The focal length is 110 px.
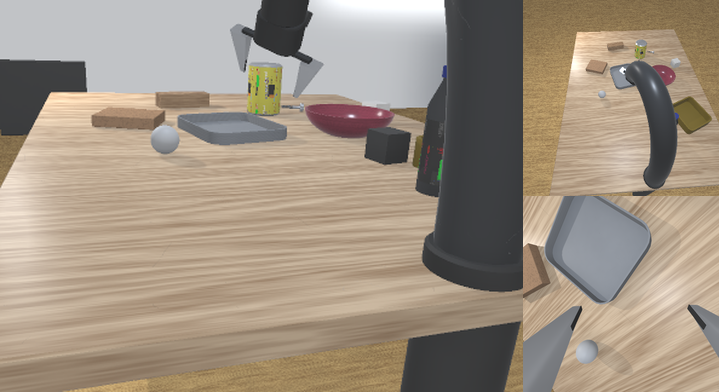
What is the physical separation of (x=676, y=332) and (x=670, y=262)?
0.113 m

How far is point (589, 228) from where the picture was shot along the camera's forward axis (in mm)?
215

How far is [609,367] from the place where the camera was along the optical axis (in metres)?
0.239

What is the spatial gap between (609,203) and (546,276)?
0.205 meters

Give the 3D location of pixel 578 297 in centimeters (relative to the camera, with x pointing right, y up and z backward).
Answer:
(-9.2, -0.7, -24.6)

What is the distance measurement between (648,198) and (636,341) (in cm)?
23.8

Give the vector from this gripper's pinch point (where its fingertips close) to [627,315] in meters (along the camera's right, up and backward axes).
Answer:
(0.001, -0.029, -0.115)

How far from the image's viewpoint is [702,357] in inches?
6.96

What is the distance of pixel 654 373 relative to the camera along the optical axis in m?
0.207

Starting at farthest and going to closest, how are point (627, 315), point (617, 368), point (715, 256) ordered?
1. point (617, 368)
2. point (627, 315)
3. point (715, 256)

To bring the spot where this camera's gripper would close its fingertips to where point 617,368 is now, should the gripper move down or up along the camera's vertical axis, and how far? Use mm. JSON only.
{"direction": "down", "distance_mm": 142}

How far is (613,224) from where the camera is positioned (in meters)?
0.198

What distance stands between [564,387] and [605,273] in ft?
1.037

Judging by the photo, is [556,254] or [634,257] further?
[556,254]

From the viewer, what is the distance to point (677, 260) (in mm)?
173

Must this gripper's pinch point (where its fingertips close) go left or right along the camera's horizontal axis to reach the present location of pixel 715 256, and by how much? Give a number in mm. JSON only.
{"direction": "right", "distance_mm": 119}

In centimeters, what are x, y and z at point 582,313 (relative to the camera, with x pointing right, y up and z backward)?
(-8.5, -4.2, -24.8)

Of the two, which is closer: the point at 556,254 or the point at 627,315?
the point at 627,315

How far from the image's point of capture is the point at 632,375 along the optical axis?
0.731ft

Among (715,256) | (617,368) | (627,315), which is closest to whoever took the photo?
(715,256)

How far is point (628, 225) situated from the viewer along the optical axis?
0.189 m

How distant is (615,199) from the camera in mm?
195

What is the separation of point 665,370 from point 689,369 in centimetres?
3.9

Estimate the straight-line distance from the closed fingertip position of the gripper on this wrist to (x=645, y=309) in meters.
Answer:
0.108

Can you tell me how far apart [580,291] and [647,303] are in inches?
5.57

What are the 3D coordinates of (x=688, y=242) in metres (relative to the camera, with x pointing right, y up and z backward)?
(0.098, 0.075, -0.166)
